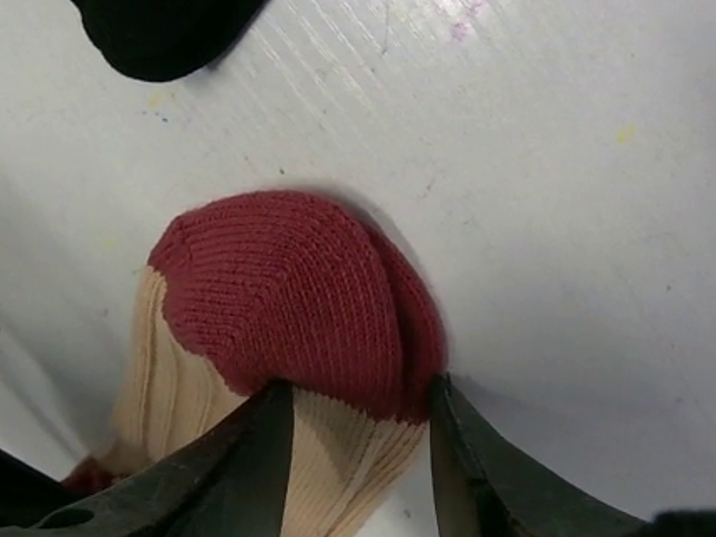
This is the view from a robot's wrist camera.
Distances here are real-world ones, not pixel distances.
* **distance between pixel 30,536 and pixel 327,54:** 3.6 inches
* **farther from lens, pixel 256,127 or pixel 69,261:** Pixel 69,261
* **straight-line distance pixel 608,260 to pixel 270,25:** 3.0 inches
* **pixel 256,127–pixel 69,261 distance:** 3.5 inches
* **farther of pixel 608,260 and pixel 30,536:** Pixel 608,260
* **depth reading for pixel 460,489:** 3.4 inches
